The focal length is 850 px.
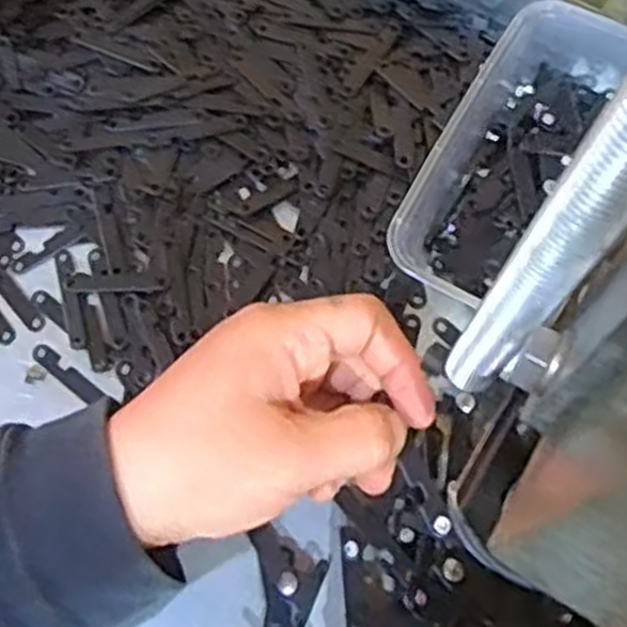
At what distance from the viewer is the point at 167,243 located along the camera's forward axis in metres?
0.40

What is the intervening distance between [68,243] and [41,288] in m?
0.03

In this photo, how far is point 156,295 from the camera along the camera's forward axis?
392mm

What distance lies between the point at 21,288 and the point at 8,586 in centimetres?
16.4

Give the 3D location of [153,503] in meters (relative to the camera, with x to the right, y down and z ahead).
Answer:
(-0.050, 0.058, 0.268)

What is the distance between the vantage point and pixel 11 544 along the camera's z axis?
267mm

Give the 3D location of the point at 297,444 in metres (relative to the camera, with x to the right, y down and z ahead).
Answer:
(-0.006, 0.040, 0.271)

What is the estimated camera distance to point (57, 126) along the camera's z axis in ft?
1.38

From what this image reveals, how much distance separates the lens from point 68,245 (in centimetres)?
40.2

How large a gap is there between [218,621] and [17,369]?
0.14 meters

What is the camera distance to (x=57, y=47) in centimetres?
43.0

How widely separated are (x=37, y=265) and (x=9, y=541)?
0.17 metres

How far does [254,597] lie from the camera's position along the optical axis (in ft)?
1.17

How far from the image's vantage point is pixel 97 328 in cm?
38.8

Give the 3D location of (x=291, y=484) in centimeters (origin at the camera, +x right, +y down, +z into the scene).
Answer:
(-0.8, 5.3, 27.6)

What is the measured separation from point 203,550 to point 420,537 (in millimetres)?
87

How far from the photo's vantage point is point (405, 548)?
0.35 metres
